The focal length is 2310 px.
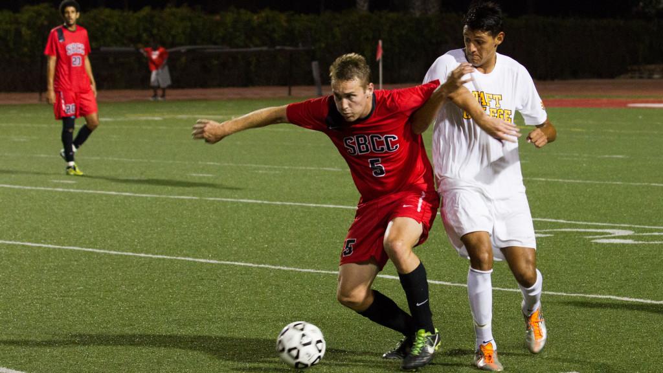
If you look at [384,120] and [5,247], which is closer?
[384,120]

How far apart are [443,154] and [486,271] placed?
38.3 inches

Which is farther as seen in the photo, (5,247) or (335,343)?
(5,247)

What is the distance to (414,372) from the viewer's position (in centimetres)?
1142

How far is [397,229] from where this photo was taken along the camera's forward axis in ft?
38.5

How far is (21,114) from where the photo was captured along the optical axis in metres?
59.0

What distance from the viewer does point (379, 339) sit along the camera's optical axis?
12883 millimetres

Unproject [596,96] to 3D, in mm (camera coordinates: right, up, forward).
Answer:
(8384, 2856, 72937)

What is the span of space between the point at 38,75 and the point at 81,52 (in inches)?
1867

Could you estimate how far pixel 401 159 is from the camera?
12.2 m

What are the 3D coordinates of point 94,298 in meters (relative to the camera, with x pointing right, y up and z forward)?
(-1.56, -0.74, 15.19)

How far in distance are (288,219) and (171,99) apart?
171 ft

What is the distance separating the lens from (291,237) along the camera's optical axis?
20125mm

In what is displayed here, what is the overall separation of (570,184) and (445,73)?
49.8 feet

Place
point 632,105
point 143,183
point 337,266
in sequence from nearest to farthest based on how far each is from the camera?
point 337,266
point 143,183
point 632,105

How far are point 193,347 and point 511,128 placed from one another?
219cm

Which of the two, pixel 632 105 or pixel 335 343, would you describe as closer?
pixel 335 343

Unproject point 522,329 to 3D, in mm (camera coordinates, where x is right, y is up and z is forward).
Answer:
(1091, -817, 13195)

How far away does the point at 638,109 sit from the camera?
57.5m

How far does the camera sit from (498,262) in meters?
17.7

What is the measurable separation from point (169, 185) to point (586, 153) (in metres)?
9.27

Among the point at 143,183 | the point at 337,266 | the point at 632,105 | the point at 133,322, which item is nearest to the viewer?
the point at 133,322

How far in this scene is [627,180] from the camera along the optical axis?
27.7 meters
